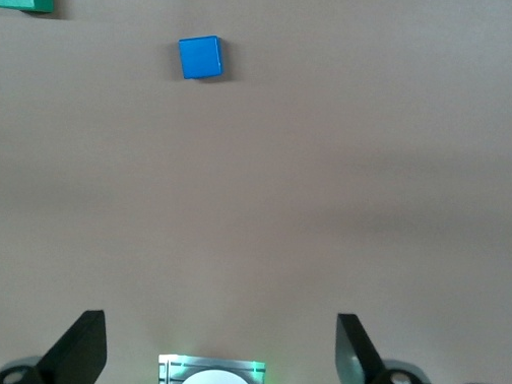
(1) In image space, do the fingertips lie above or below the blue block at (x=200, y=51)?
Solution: below
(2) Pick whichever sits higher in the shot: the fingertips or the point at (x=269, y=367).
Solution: the fingertips
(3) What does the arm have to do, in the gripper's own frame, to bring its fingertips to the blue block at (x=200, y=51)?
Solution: 51 millimetres to the left, 183 millimetres up and 364 millimetres forward
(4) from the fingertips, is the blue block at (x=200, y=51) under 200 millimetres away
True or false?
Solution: false
